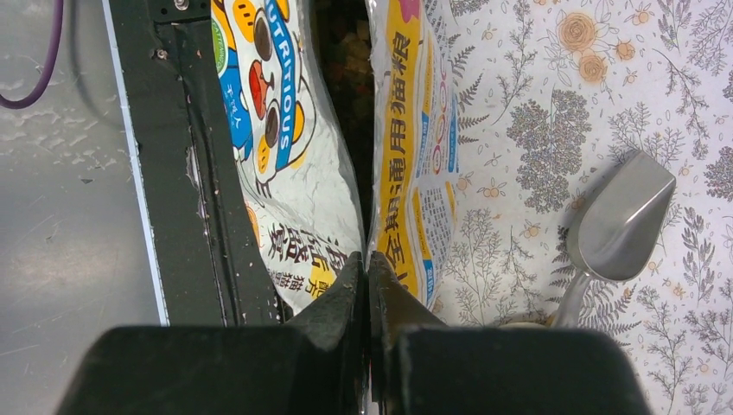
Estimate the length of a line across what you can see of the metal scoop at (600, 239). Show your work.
Actual span: about 8.4 cm
Edges: (570, 227), (649, 259)
Apparent span = sqrt((649 - 570)^2 + (259 - 227)^2) = 85 px
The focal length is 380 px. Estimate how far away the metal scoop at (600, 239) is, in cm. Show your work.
Distance from the camera = focal length * actual span / apparent span = 380 * 8.4 / 85 = 37.6 cm
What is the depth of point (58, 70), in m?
0.381
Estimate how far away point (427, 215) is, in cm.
20.6
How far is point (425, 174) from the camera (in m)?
0.205
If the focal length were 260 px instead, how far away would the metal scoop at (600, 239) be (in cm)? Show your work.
Distance from the camera = focal length * actual span / apparent span = 260 * 8.4 / 85 = 25.7 cm
